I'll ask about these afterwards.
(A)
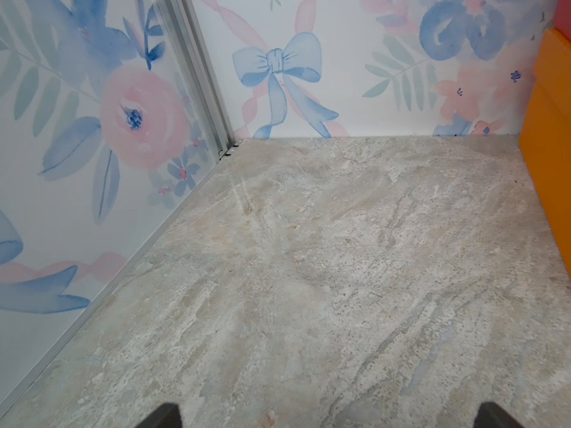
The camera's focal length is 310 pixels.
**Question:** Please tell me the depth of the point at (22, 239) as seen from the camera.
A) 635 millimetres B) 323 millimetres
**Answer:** B)

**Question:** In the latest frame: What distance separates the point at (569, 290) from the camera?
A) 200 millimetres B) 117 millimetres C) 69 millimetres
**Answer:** A)

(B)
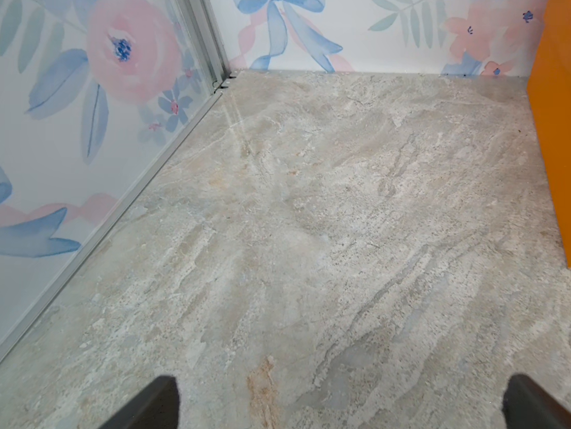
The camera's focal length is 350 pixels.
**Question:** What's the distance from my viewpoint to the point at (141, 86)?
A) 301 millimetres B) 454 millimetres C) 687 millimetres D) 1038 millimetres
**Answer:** B)

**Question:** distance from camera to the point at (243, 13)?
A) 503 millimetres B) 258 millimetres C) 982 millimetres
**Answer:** A)

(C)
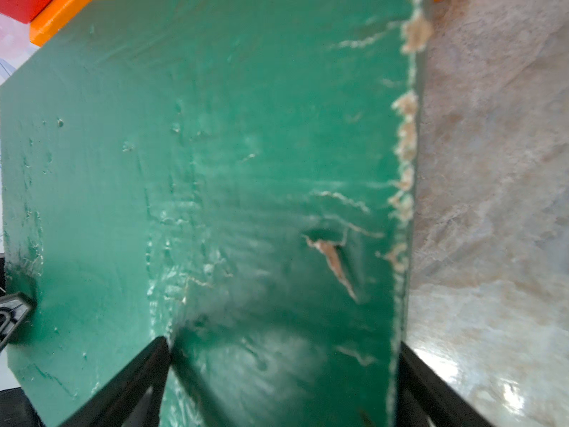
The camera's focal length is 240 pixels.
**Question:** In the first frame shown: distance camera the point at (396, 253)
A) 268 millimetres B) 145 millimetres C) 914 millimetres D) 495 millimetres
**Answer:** A)

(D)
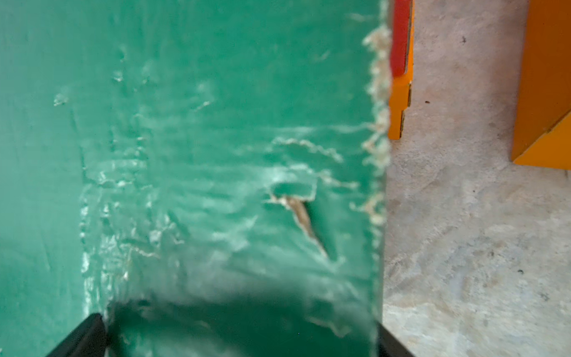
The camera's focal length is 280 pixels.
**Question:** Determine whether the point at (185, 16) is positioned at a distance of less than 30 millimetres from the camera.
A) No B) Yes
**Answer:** A)

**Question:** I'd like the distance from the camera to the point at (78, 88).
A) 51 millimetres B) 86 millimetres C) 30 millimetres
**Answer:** B)

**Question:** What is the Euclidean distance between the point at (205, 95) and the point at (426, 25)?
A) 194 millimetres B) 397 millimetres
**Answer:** B)

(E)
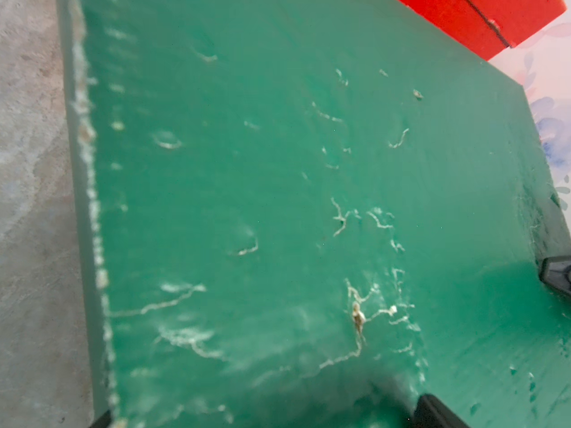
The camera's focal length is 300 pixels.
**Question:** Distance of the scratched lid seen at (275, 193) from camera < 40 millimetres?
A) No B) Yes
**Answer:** A)

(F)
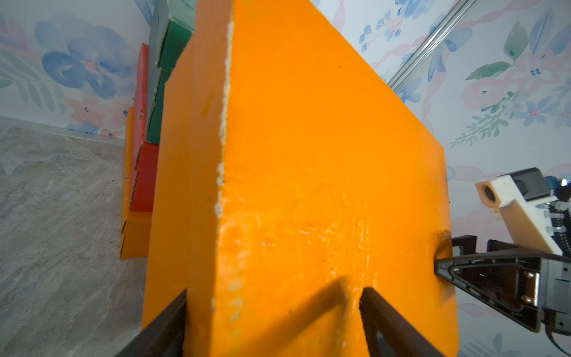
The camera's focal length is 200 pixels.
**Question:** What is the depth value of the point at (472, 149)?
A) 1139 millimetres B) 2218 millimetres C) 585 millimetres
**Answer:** C)

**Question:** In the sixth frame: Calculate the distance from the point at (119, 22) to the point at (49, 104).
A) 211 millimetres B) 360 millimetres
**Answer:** A)

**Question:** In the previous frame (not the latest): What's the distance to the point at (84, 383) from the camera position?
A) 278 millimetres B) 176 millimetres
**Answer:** B)

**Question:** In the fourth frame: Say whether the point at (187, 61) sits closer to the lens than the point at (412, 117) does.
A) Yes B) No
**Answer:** A)

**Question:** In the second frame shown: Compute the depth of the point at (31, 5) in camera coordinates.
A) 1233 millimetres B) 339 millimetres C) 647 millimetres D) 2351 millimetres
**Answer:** B)

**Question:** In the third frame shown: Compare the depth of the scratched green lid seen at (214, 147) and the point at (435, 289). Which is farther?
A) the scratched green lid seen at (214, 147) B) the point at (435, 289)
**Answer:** B)

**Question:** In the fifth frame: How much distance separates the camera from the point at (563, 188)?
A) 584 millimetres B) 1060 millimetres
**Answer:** A)

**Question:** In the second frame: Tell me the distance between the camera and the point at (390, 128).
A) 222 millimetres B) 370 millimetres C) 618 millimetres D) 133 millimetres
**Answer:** B)

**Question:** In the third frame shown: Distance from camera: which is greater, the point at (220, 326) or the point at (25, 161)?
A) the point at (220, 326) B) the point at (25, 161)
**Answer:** B)

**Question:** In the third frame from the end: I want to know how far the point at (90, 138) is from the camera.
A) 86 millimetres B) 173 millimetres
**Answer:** A)

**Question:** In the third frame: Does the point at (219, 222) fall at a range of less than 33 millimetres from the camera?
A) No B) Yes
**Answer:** A)

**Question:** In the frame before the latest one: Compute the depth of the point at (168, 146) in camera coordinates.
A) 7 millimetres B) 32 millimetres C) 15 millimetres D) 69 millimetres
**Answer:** D)

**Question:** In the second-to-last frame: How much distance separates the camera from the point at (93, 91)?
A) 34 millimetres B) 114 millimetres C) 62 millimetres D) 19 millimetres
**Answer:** C)

